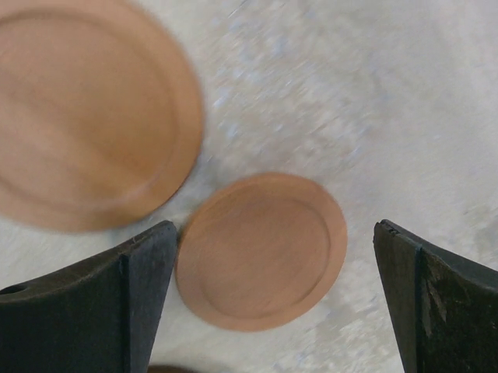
How far does the smaller-looking coaster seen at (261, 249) sit from the gripper fingertips?
Approx. 24 millimetres
